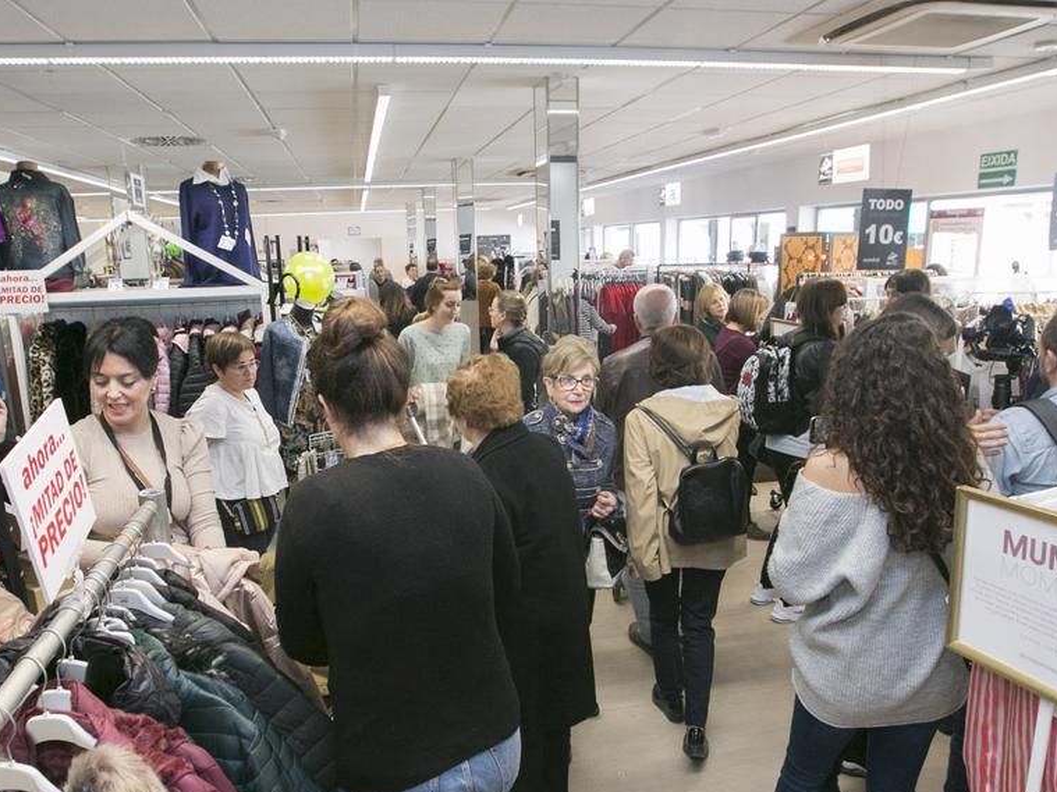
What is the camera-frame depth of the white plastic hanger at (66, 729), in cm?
113.7
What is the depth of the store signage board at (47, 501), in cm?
145.1
